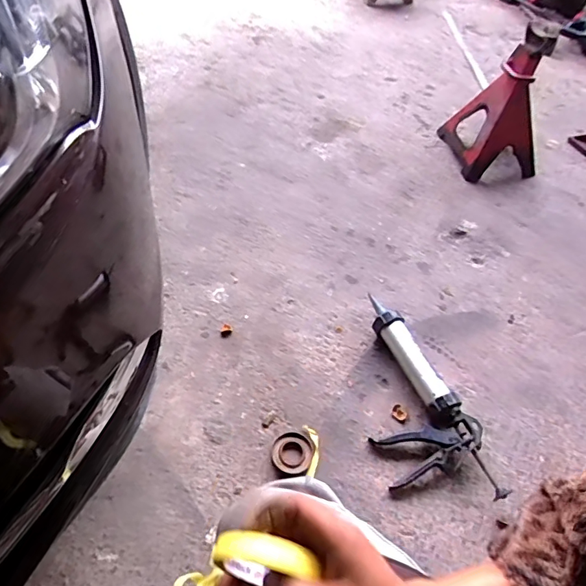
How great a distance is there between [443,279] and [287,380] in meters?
0.476

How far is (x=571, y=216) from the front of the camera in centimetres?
130.3

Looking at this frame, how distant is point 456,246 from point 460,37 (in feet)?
3.668

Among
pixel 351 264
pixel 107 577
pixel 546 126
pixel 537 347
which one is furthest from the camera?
pixel 546 126

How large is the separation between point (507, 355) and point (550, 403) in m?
0.127

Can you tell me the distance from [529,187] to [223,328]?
100.1 centimetres

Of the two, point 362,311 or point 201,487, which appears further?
point 362,311

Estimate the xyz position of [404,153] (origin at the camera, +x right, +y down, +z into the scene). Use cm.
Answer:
(35.1, -43.8, 146.0)

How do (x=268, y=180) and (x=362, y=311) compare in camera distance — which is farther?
(x=268, y=180)

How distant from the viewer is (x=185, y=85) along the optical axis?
162.8cm

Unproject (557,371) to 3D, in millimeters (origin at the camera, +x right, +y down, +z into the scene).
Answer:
(572, 170, 1005)

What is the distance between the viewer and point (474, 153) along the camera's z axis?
54.89 inches

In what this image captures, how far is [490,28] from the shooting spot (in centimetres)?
189.7

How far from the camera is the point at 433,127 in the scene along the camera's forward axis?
1.534 m

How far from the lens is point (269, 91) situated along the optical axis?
1618 mm

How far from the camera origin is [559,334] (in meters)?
1.059

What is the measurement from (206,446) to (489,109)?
1.240 m

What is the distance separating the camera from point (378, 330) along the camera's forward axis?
1018mm

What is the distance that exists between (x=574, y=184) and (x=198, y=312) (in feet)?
3.784

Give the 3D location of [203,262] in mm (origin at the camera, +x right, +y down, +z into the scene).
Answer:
(-219, -76, 1144)

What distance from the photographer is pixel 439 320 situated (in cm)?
107.3

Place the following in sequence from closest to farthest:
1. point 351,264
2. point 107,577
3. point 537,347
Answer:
point 107,577 → point 537,347 → point 351,264
